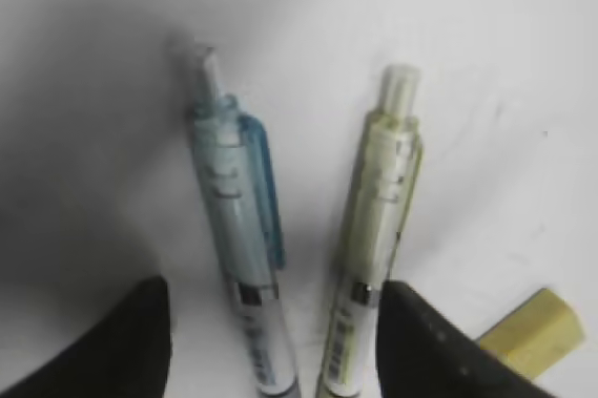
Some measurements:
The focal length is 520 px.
**In the camera's view, which way would the cream pen near (373,251) need to slide to line up with the blue pen near (240,263): right or left?
A) right
B) left**
B)

**To move the view from the cream pen near (373,251) over to the blue pen near (240,263), should the camera pan left or right?
A) left
B) right**
A)

